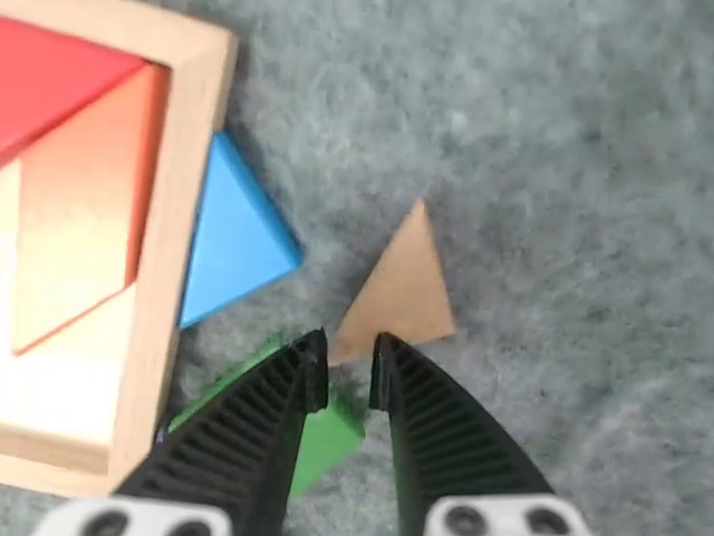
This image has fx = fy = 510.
**Question:** From where this photo was taken, how far away is point x=18, y=377 in meters? Format: JSON
**Answer:** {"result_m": 0.129}

**Question:** the camera and point x=671, y=352 more than 0.052m apart? Format: JSON
**Answer:** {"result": true}

**Question:** Not the pixel distance, the real one: how far is point x=671, y=352 from point x=329, y=16 in meters? Format: JSON
**Answer:** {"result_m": 0.115}

